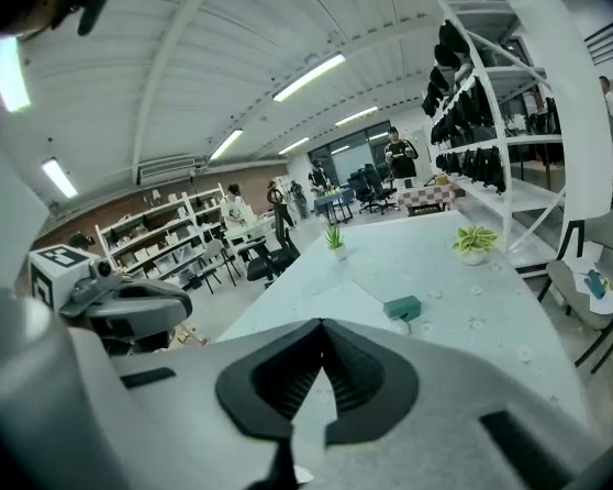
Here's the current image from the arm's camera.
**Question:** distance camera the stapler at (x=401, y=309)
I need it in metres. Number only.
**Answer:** 0.23

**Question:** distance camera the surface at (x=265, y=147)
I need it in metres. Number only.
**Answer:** 4.54

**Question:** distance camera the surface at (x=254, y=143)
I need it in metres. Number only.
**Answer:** 4.31

